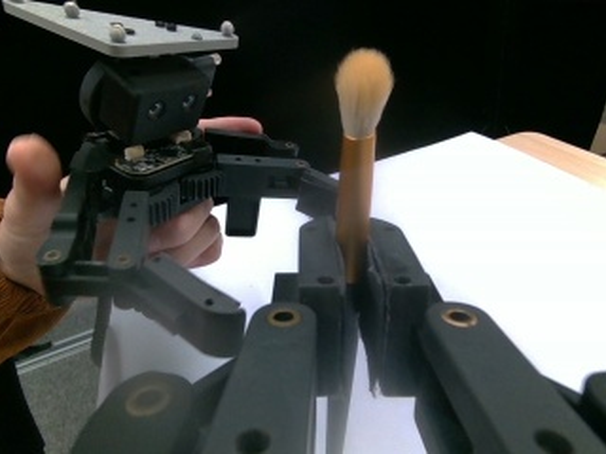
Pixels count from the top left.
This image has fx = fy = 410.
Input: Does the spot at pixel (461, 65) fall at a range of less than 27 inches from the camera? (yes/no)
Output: no
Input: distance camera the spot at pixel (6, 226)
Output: 8.3 inches
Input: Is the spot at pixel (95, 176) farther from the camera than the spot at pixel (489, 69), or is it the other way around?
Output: the spot at pixel (489, 69)
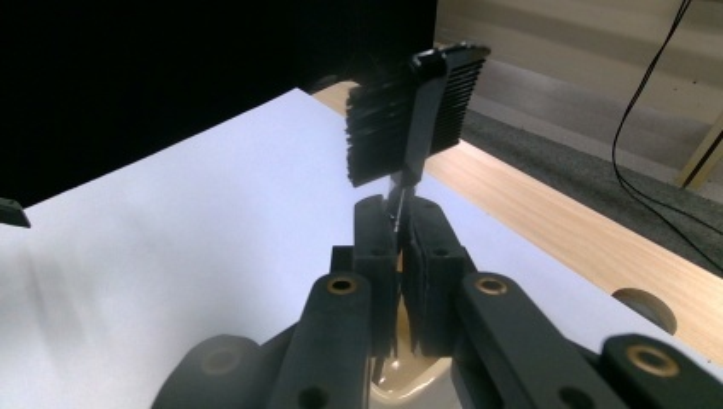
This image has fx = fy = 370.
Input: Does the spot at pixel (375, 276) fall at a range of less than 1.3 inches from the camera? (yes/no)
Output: no
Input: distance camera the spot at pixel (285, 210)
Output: 16.6 inches
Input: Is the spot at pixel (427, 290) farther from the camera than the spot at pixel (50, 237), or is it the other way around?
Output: the spot at pixel (50, 237)
